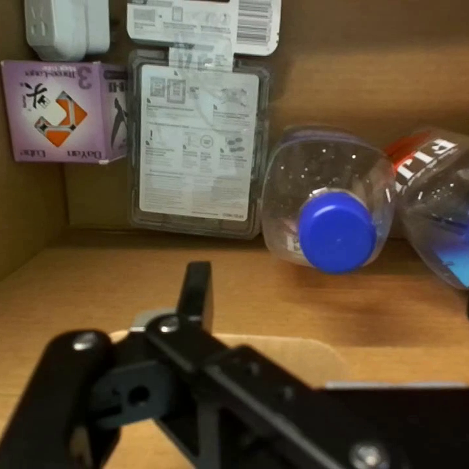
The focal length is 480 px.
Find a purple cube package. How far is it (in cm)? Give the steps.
Pixel: (54, 111)
Edges: (62, 162), (64, 63)
Size in pixels = sqrt((64 - 62)**2 + (162 - 63)**2) = 99 px
Physical size ~ 5.9 cm
Distance from the camera = focal length * physical size / size in pixels = 480 * 5.9 / 99 = 28.6 cm
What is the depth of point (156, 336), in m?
0.111
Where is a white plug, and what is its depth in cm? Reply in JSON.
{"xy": [60, 27], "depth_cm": 28.3}
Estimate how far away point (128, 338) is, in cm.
12.0
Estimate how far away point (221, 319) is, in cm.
24.6
